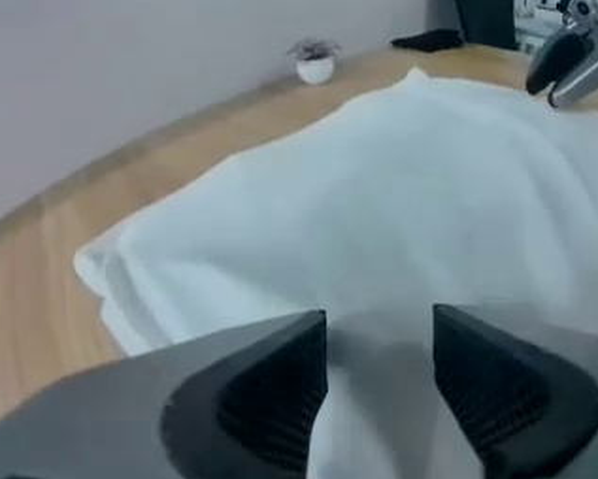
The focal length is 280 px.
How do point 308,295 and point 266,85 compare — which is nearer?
point 308,295

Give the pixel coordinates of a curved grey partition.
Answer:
[99, 74]

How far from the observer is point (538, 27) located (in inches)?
37.43

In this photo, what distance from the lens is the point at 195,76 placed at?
380 mm

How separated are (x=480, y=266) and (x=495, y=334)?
9.6 cm

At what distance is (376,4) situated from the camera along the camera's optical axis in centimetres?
50.8

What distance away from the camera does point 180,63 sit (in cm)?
35.4

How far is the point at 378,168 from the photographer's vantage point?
226 millimetres

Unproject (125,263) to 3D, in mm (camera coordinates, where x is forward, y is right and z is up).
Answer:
(203, -124, -20)

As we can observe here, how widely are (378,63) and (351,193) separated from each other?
0.45 m

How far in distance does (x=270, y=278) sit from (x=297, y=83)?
0.40 meters

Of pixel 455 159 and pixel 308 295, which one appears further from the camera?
pixel 455 159

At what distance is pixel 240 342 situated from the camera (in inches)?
3.21

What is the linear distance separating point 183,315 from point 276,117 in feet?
0.91

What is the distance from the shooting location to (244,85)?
17.34 inches

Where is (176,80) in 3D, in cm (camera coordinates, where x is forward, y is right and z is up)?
(36.6, -18.5, 21.4)

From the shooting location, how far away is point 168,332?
15.7 cm

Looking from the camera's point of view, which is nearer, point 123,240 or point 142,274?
point 142,274
